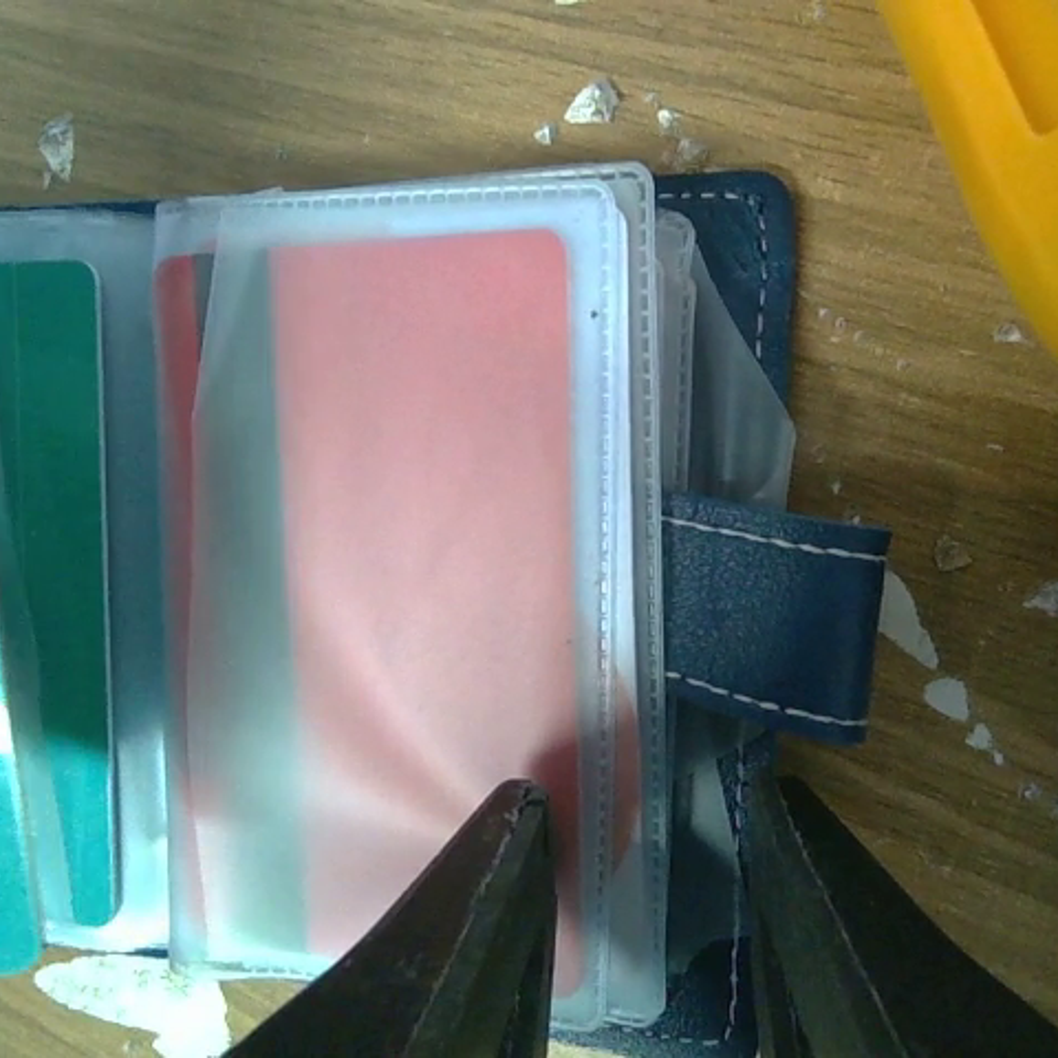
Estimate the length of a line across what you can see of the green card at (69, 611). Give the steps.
True size ≈ 8.3 cm
Edges: (38, 262), (98, 923)
Size in pixels = √((98 - 38)² + (923 - 262)²) = 664 px
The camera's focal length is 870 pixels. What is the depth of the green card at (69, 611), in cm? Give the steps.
Distance from the camera = focal length × true size / size in pixels = 870 × 8.3 / 664 = 10.9 cm
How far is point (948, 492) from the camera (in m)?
0.095
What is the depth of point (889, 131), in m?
0.096
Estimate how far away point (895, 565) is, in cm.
9.6
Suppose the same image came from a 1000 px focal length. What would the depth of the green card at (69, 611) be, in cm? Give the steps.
Distance from the camera = focal length × true size / size in pixels = 1000 × 8.3 / 664 = 12.5 cm
